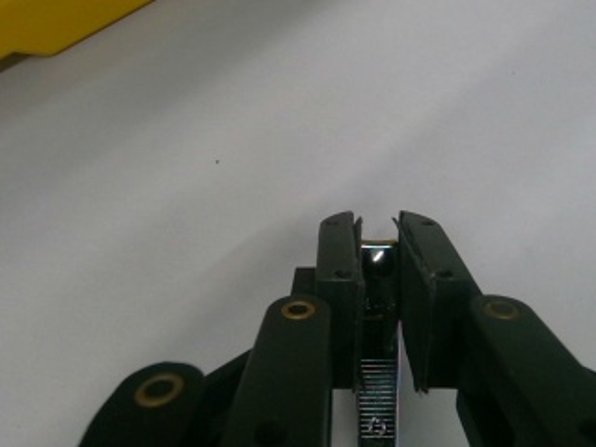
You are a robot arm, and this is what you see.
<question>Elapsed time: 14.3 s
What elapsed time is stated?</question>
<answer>The stated elapsed time is 14.3 s.</answer>
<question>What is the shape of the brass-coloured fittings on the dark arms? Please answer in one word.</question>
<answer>Round</answer>
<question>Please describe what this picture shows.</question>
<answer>A dark gripper holds a narrow, shiny metallic object with a ridged section above a plain pale surface, with part of a yellow object visible in the upper left corner.</answer>
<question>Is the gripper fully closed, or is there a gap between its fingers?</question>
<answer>Slightly open, with a narrow gap.</answer>
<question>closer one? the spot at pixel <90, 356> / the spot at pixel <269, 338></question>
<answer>The spot at pixel <269, 338>.</answer>
